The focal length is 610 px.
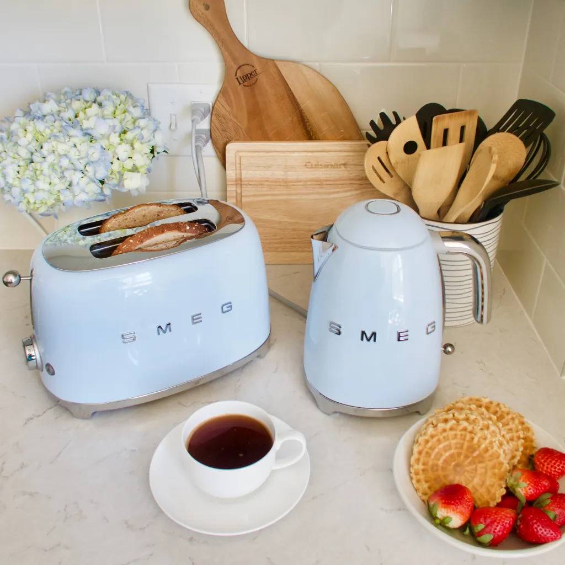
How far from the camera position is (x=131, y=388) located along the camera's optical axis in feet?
2.46

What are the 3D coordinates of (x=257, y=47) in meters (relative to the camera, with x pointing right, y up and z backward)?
(-0.04, 0.38, -1.00)

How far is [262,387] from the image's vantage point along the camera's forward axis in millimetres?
832

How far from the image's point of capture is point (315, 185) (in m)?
1.05

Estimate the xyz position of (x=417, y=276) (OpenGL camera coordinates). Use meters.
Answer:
(0.15, 0.01, -0.67)

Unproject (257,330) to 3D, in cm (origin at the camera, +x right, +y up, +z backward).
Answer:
(-3, -6, -83)

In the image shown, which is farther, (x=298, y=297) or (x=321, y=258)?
(x=298, y=297)

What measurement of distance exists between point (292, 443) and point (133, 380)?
210 mm

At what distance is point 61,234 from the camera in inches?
30.0

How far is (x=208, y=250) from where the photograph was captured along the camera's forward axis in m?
0.73

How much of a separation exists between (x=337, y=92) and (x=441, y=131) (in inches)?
8.6

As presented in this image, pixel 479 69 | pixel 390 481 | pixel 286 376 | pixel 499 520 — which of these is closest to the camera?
pixel 499 520

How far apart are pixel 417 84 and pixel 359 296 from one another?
514 mm

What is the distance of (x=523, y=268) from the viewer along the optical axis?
0.99 metres

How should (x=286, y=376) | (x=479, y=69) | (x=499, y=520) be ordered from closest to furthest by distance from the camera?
(x=499, y=520), (x=286, y=376), (x=479, y=69)

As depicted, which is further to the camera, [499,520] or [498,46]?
[498,46]

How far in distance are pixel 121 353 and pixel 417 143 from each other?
0.50 m

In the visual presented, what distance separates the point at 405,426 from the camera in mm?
765

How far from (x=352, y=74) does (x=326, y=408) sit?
56 cm

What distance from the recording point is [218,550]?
619mm

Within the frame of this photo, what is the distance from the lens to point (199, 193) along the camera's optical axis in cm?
113

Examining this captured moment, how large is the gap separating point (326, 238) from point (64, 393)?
370 millimetres

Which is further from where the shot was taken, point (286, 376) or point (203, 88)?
point (203, 88)
